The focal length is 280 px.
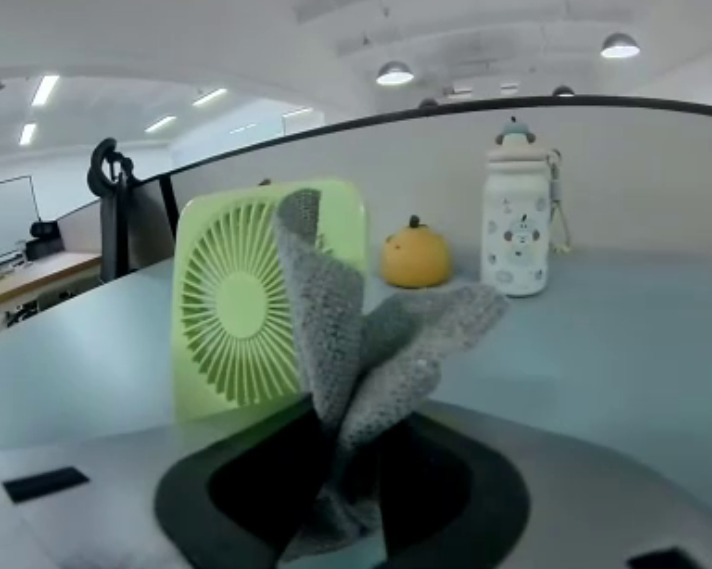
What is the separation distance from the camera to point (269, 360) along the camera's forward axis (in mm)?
134

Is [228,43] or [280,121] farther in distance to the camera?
[280,121]

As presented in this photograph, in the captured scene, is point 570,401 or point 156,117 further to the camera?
point 156,117

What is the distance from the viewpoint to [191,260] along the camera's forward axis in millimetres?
157

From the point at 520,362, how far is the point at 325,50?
214.90 inches

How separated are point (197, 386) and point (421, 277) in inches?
10.47

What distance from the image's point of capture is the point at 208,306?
0.151m

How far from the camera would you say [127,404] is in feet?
0.627

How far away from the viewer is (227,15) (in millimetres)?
2115

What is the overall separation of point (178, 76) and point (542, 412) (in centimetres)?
334.8

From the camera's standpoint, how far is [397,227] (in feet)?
1.645

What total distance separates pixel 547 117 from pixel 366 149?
0.314m

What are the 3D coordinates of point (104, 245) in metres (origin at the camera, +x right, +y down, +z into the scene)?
(-0.857, -0.109, 0.753)

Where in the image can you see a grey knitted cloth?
[364,330]

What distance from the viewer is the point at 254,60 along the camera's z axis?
8.790ft

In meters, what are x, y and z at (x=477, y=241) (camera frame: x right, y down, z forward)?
(0.209, -0.070, 0.453)

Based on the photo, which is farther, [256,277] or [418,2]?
[418,2]

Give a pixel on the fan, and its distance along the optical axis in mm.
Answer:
(245,297), 140 mm

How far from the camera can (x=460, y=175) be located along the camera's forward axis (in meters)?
0.426
